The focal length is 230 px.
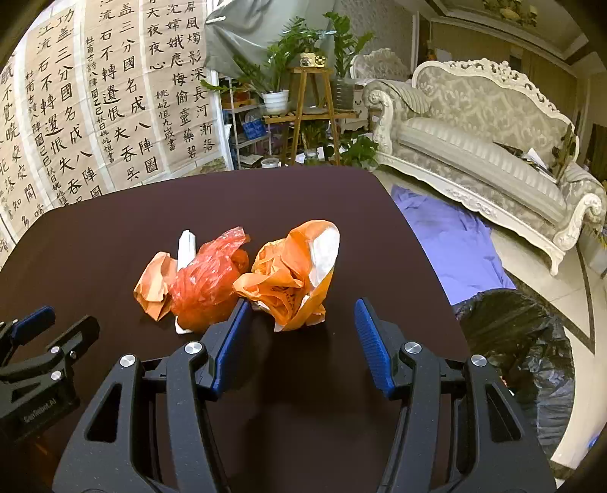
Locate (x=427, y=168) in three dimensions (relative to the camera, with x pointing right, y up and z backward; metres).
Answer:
(0.802, 0.501, -1.317)

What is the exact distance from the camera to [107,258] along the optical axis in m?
0.189

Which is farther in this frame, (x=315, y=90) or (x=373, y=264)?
(x=315, y=90)

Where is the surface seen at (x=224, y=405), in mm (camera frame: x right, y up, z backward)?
(-46, -92, -105)

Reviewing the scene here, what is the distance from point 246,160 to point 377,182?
4.399 feet

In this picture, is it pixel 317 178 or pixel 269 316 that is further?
pixel 317 178

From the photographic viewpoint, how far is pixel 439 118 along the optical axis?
1.486 meters

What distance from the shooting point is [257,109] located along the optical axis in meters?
1.317

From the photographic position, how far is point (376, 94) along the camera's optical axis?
1298 millimetres

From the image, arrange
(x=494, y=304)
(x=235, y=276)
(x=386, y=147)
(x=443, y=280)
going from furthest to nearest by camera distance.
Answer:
1. (x=386, y=147)
2. (x=443, y=280)
3. (x=494, y=304)
4. (x=235, y=276)

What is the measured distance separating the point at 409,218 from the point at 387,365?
130.8cm

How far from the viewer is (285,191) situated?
26.7 centimetres

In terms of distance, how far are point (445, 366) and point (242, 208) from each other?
0.755 feet

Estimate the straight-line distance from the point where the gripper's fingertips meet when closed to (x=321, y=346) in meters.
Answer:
0.028

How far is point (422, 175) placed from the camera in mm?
1368

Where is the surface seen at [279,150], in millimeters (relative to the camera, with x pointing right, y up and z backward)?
(-182, 688, -1592)

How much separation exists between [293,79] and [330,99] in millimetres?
242

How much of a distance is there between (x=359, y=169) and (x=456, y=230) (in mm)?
1150

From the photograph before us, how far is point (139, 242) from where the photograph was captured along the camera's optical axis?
0.682 ft

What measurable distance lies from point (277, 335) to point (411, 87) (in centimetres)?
203.9

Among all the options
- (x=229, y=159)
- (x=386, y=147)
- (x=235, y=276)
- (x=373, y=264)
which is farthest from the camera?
(x=386, y=147)

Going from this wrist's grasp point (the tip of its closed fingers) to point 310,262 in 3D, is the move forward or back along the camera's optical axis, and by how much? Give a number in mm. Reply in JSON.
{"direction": "back", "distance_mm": 18}

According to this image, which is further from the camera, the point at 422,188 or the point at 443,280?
the point at 422,188

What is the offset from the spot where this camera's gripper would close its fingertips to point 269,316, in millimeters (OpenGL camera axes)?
(-24, -11, -21)

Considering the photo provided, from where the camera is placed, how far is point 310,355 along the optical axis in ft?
0.429

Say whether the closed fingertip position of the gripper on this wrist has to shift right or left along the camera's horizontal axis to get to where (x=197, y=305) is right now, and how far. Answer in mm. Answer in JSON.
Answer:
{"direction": "left", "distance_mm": 61}

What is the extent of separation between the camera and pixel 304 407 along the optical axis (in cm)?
10.7
